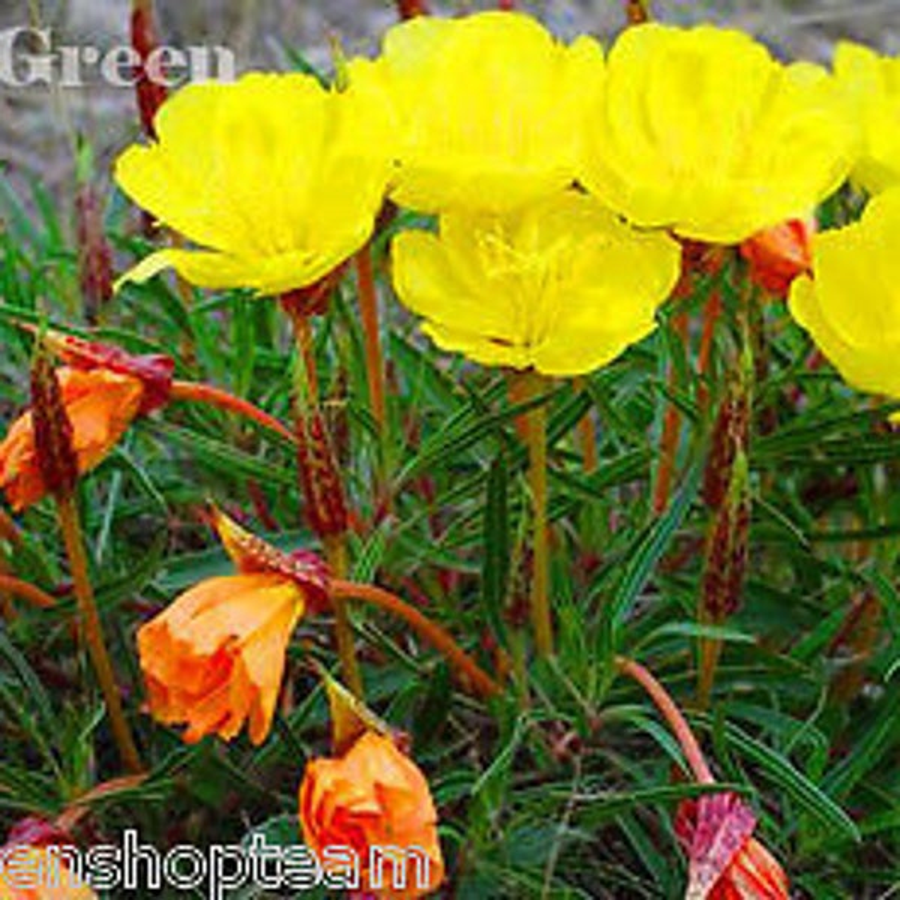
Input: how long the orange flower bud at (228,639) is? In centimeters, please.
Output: About 3.5 centimeters.
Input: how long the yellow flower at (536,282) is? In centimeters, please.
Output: About 5.2 centimeters.
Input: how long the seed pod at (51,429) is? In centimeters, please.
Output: About 2.9 centimeters.
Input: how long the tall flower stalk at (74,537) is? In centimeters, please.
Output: About 8.1 centimeters.
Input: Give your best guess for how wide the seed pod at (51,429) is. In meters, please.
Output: It measures about 0.007 meters.
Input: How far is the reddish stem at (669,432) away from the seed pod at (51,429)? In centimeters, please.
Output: About 14.4 centimeters.
